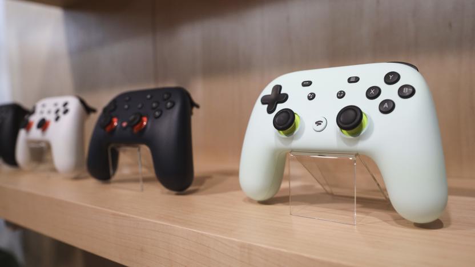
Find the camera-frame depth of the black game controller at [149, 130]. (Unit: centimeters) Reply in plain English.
In this image, the depth of the black game controller at [149, 130] is roughly 46.0 cm.
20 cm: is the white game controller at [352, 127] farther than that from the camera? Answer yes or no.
yes
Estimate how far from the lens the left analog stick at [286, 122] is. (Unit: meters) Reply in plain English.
The estimated depth of the left analog stick at [286, 122] from the camera is 0.367 m.
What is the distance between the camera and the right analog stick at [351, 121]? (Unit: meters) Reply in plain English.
From where the picture was taken, the right analog stick at [351, 121] is about 0.338 m away.
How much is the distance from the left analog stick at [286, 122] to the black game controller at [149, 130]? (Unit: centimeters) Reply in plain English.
The distance separating the left analog stick at [286, 122] and the black game controller at [149, 130] is roughly 15.7 cm.
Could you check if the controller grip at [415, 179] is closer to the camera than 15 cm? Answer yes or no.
no
